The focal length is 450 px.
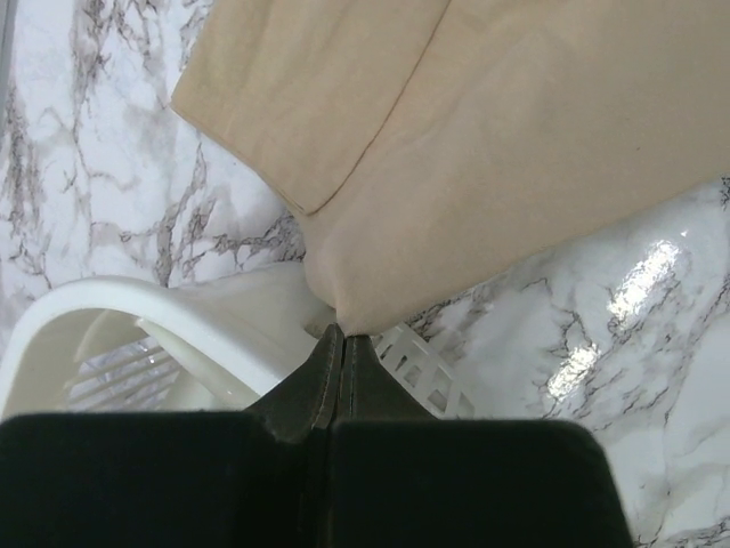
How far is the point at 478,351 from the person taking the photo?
0.297 m

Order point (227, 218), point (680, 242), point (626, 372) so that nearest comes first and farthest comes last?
1. point (680, 242)
2. point (626, 372)
3. point (227, 218)

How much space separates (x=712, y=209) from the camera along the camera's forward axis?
9.15 inches

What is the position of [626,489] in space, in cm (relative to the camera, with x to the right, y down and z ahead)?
(16.8, 13.6, 28.7)

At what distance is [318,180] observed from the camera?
0.300 meters

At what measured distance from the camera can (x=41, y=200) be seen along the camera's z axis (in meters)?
0.402

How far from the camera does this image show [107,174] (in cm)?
36.7

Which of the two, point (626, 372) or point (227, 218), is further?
point (227, 218)

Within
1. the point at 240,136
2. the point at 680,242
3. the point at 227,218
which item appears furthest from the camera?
the point at 227,218

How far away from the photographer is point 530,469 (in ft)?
0.100

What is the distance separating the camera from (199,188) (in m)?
0.340

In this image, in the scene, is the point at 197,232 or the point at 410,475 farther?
the point at 197,232

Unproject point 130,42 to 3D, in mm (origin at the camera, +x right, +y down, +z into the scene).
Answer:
(-176, -175, 327)

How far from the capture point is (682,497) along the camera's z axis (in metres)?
0.276

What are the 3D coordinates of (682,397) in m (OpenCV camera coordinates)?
(0.186, 0.070, 0.261)

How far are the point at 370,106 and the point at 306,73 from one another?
0.160 ft

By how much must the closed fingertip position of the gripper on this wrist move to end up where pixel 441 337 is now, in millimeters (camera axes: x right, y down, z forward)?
(56, 20, 154)

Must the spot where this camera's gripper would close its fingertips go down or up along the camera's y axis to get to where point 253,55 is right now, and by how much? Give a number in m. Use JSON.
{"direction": "up", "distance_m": 0.167}

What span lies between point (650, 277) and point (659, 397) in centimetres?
7.5

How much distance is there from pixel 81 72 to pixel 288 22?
189mm

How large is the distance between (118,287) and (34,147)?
1.043ft

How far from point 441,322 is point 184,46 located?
265mm

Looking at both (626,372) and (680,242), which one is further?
(626,372)

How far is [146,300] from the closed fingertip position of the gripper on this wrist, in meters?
0.078

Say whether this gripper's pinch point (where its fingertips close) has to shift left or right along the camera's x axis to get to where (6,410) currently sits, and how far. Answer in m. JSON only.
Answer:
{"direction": "left", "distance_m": 0.168}

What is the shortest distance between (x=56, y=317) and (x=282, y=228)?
164mm

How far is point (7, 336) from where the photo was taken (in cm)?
47.2
